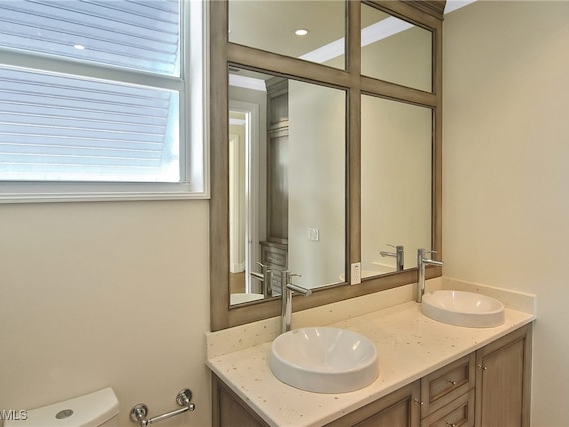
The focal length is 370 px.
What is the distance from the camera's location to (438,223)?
7.80 feet

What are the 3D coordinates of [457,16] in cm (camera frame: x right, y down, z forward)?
(106, -121, 227)

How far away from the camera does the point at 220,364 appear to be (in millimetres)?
1423

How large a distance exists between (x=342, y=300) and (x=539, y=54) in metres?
1.63

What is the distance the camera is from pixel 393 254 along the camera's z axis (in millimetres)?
2185

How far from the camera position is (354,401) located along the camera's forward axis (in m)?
1.18

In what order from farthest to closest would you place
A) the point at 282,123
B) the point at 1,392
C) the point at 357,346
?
the point at 282,123 > the point at 357,346 > the point at 1,392

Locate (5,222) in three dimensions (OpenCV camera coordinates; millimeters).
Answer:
(-850, 26, 1099)

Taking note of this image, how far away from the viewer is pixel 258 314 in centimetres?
161

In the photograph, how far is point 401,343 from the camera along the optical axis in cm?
163

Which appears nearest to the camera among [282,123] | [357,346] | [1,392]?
[1,392]

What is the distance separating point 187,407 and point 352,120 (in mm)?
1524

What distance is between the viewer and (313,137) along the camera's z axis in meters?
1.92

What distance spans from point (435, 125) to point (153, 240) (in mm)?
1868

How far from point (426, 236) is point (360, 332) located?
91 cm

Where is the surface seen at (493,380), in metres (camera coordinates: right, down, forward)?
(1.02, 0.82, 1.80)

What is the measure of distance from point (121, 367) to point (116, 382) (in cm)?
5

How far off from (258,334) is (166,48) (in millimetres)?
1264

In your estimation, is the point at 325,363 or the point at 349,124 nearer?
the point at 325,363

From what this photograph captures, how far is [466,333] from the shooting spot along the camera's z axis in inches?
69.0

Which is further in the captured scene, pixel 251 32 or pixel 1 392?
pixel 251 32

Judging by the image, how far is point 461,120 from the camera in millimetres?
2263

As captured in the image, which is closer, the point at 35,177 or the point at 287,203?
the point at 35,177
